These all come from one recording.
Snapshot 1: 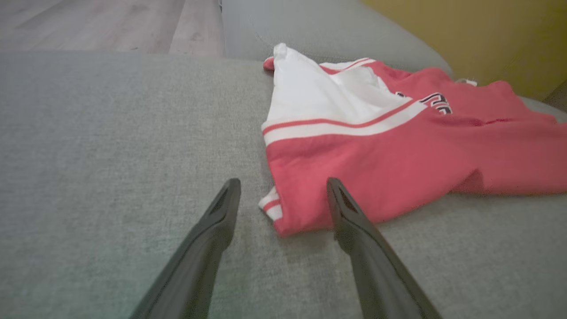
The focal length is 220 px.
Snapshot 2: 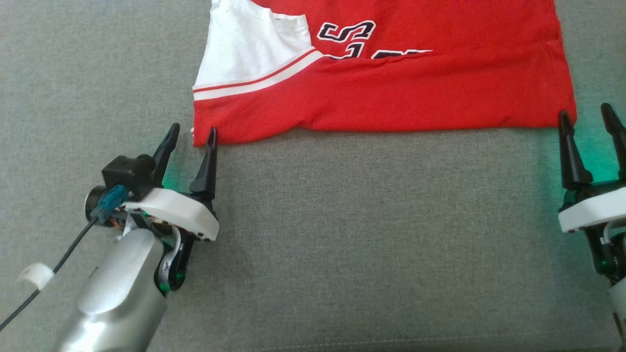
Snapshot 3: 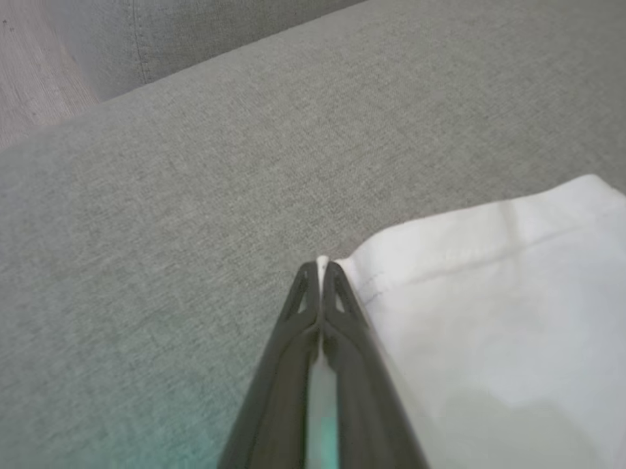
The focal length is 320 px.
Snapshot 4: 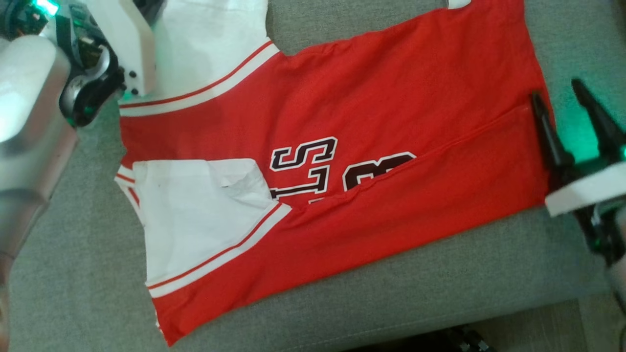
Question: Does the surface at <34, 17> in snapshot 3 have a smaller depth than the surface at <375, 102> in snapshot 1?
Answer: No

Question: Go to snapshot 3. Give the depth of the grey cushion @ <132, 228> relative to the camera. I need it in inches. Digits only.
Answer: 4.7

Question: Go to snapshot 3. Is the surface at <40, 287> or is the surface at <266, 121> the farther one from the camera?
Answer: surface at <266, 121>

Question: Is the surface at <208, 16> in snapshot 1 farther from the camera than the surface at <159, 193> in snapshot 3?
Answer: Yes

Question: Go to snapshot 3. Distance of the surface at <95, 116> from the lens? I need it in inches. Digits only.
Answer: 5.9

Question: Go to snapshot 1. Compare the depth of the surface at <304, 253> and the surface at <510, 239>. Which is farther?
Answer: surface at <510, 239>

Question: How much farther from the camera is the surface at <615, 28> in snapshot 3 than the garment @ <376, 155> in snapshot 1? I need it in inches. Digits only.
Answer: 1.5

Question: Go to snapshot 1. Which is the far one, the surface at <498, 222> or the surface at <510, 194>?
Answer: surface at <510, 194>

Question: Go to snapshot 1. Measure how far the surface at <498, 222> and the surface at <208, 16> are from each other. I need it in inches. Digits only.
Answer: 72.6

